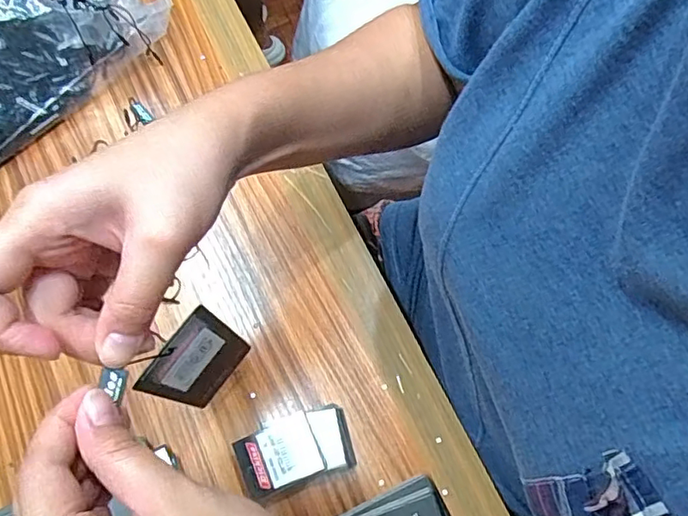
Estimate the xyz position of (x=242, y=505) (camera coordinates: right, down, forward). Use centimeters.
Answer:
(-3.5, 8.4, 18.8)

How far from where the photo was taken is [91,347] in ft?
0.71

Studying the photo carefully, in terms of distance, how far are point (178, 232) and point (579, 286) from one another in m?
0.16

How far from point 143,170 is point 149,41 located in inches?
12.23

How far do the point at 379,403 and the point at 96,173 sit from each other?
0.25m

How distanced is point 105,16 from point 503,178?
1.195ft

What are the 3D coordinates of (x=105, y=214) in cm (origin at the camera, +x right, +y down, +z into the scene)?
(-8.9, -1.6, 20.5)

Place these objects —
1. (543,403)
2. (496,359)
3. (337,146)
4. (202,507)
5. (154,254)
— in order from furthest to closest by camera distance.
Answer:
(337,146), (496,359), (543,403), (154,254), (202,507)

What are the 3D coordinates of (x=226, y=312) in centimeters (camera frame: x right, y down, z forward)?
(-8.6, 4.0, 40.3)

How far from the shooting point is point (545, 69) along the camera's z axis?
212 millimetres

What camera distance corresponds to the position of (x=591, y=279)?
0.22 metres

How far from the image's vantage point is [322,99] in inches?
11.22

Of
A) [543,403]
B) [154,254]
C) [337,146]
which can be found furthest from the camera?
[337,146]

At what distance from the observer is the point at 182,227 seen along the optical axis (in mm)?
210

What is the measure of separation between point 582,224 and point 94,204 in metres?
0.19

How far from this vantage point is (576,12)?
7.76 inches

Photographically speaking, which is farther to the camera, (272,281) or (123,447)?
(272,281)

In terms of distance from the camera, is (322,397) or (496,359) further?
(322,397)

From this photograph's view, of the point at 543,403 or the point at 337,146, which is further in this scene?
the point at 337,146

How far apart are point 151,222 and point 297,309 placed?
8.18 inches

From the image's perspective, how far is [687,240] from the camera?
0.18 meters

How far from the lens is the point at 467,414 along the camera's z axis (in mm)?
379

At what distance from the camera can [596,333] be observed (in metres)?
0.21
